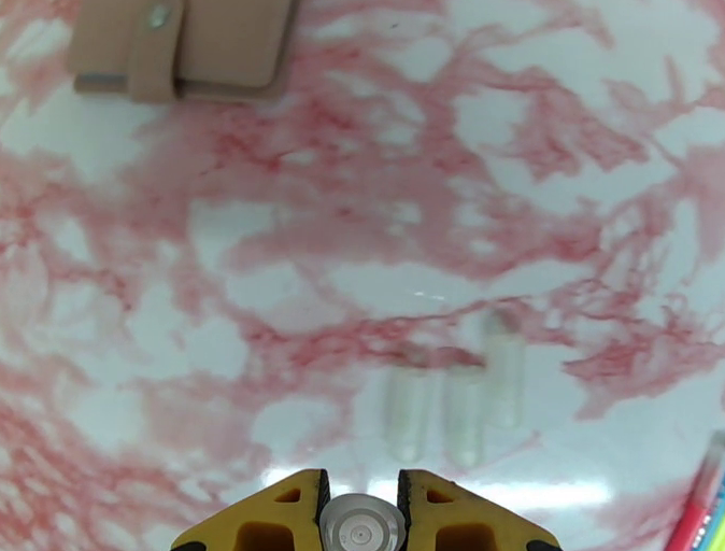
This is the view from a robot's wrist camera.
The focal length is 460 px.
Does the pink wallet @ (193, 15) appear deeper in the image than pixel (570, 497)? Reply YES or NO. NO
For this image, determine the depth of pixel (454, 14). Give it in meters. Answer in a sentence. From the lens, pixel (454, 14) is about 0.161 m away.
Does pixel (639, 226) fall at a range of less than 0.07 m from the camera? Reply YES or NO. NO
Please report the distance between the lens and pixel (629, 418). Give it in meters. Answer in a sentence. In this image, the depth of pixel (629, 418) is roughly 0.176 m.
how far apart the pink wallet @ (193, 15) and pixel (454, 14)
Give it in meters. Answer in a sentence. distance from the pink wallet @ (193, 15) to pixel (454, 14) is roughly 0.106 m
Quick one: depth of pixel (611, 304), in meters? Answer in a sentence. Seen from the camera, pixel (611, 304) lies at a depth of 0.171 m.
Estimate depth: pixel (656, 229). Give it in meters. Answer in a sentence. The distance from the camera to pixel (656, 229) comes out to 0.167 m.
